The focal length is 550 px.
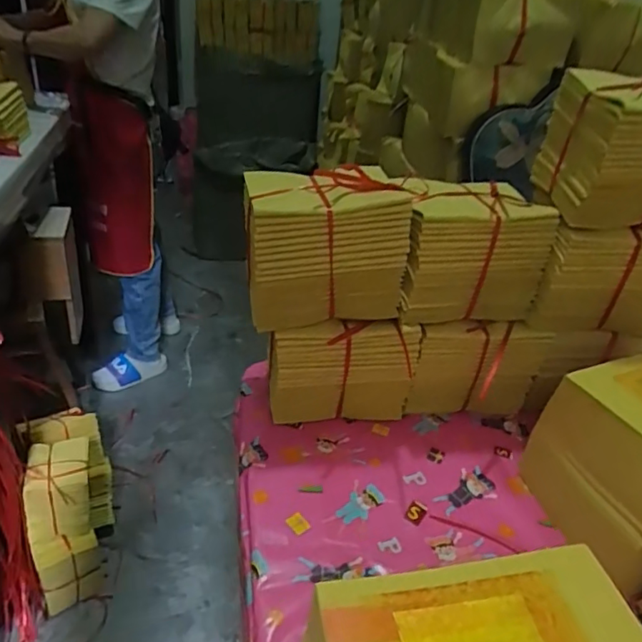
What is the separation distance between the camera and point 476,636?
15.30 inches

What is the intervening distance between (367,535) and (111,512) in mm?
986

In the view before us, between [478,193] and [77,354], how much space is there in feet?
5.44

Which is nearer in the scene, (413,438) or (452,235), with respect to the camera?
(452,235)

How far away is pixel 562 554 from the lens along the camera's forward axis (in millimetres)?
445

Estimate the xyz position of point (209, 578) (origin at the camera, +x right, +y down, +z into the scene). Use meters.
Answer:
(-0.259, 0.600, 1.279)

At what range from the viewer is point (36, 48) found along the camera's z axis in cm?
154.4

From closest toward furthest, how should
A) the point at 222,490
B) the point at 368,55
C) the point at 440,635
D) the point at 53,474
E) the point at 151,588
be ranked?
the point at 440,635, the point at 53,474, the point at 151,588, the point at 222,490, the point at 368,55

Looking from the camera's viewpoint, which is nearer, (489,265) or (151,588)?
(489,265)

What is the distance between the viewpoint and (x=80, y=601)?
46.76 inches

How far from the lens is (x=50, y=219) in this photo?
133.5cm

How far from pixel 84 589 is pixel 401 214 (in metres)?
1.10

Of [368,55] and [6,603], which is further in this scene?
[368,55]

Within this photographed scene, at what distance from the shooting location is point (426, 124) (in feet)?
4.63

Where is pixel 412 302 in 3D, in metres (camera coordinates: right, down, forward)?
(0.100, -0.020, 0.605)

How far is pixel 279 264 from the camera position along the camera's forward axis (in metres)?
0.56

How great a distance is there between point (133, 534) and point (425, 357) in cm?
103.6

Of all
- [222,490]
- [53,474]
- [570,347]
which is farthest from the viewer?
[222,490]

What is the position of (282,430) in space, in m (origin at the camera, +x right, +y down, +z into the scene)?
(-0.046, 0.129, 0.649)

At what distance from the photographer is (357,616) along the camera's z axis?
1.286 ft

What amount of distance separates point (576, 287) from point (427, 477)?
0.885 ft

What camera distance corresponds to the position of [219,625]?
1193 millimetres

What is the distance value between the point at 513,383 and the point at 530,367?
0.102 ft
